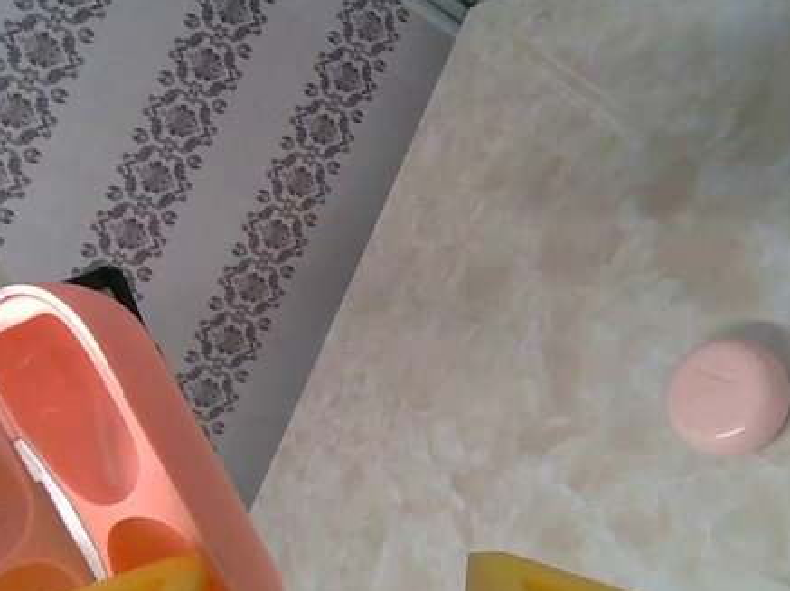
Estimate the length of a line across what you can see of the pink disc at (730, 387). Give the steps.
Real span: about 4.6 cm
Endpoints: (730, 340), (730, 454)
Apparent span = 454 - 340 = 114 px
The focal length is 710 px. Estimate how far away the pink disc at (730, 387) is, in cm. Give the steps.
Distance from the camera = focal length * real span / apparent span = 710 * 4.6 / 114 = 28.6 cm
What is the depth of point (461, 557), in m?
0.408
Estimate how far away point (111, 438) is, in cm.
8.9
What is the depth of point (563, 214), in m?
0.449
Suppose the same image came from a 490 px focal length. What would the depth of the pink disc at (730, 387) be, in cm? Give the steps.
Distance from the camera = focal length * real span / apparent span = 490 * 4.6 / 114 = 19.8 cm
